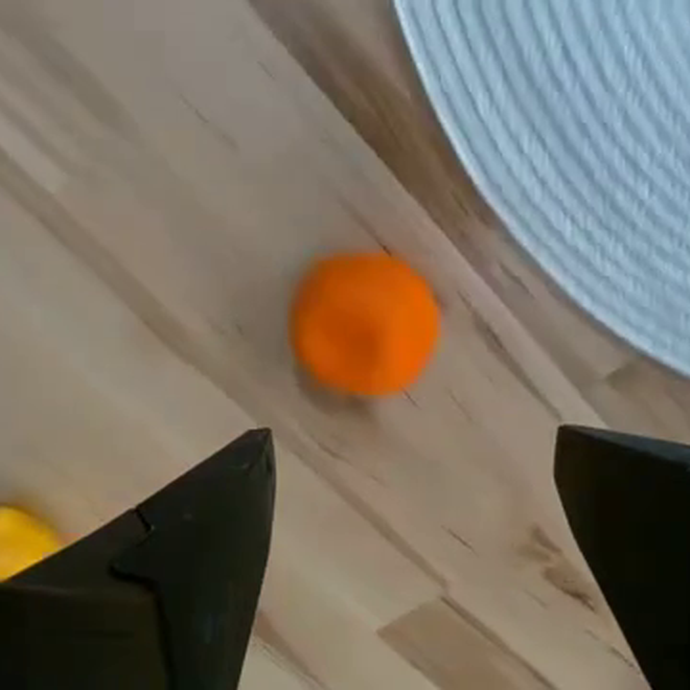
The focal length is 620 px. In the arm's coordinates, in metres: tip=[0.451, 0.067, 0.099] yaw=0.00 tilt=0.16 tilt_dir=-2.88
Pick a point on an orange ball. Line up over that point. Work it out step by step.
Orange ball: at (365, 324)
Spot straight below the gripper: (440, 306)
Error right in the picture: about -0.021 m
Error up in the picture: about -0.004 m
Picture right, in the arm's axes = (cos(yaw), sin(yaw)) = (cos(0.00), sin(0.00)) = (1.000, 0.000)
Picture up, in the arm's axes = (-sin(yaw), cos(yaw)) = (0.000, 1.000)
Move = error right * picture right + error up * picture up = -0.021 * (1.000, 0.000) + (-0.004) * (0.000, 1.000) = (-0.021, -0.004) m
Target = tip + move = (0.451, 0.067) + (-0.021, -0.004) = (0.430, 0.063) m
Length of the move = sqrt((-0.021)^2 + (-0.004)^2) = 0.021 m
Lined up already (within 0.02 m)? 0.021 >= 0.02, so no
